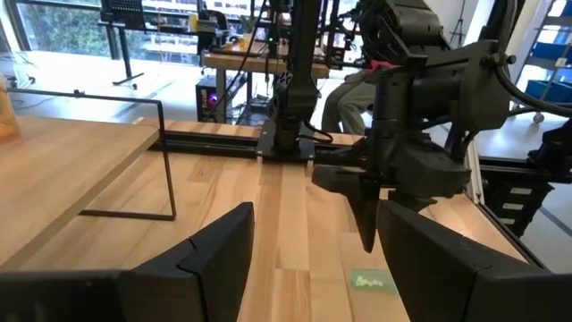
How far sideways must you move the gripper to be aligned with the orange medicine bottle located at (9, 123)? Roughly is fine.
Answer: Left by 30 centimetres
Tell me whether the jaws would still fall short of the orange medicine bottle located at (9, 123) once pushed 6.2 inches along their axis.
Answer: Yep
